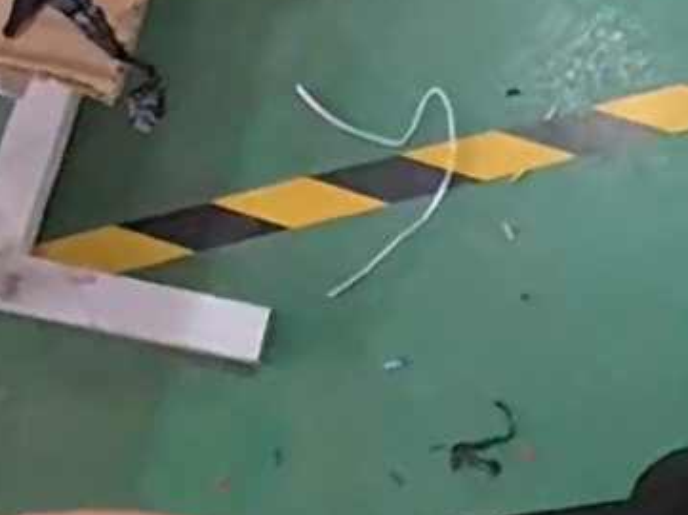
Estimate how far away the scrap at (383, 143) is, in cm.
108.4
